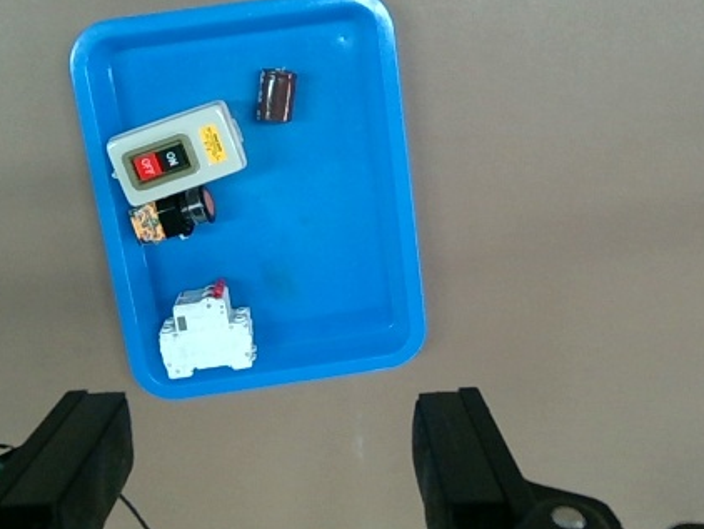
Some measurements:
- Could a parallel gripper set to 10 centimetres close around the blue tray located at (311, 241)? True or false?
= false
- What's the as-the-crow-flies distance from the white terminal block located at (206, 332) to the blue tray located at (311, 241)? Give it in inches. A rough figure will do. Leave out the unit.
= 5
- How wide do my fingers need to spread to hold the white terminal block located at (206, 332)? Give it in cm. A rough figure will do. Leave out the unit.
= 8
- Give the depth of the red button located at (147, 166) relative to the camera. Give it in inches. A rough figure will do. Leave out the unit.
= 20
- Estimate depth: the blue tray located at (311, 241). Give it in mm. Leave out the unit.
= 585
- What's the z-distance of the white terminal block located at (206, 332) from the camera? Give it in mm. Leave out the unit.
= 557
